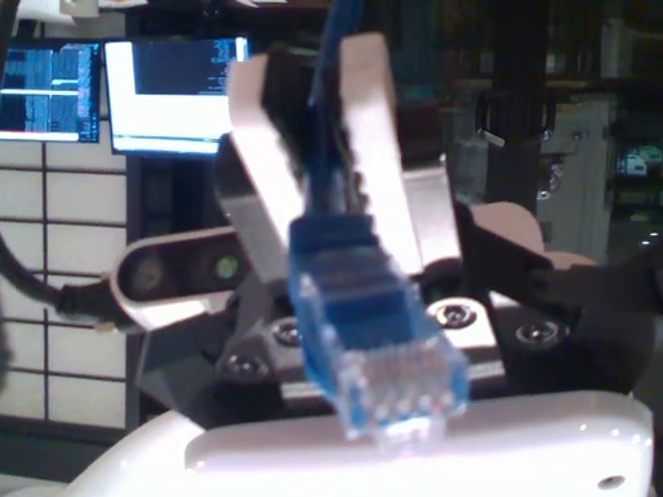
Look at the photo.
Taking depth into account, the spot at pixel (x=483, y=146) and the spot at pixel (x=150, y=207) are 1.08 meters apart.
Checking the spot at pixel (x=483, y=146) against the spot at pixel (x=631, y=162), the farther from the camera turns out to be the spot at pixel (x=631, y=162).
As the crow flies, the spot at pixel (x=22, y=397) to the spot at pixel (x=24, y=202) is 0.63 meters.
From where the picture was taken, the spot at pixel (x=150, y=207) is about 2.66 meters away.
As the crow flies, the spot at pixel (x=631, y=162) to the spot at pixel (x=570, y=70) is 0.39 meters.
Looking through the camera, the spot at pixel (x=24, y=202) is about 2.69 meters away.
